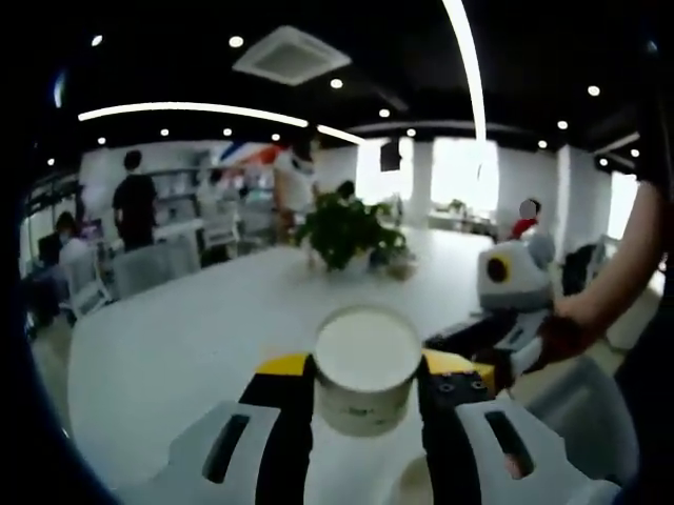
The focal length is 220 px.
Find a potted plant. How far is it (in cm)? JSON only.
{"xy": [342, 230], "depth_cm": 71.2}
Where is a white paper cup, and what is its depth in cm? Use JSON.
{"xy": [369, 347], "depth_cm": 9.7}
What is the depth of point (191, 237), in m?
2.141
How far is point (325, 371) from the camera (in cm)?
8.8
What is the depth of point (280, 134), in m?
4.979
